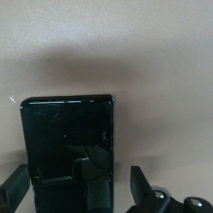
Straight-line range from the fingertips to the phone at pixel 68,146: 3.8 cm.
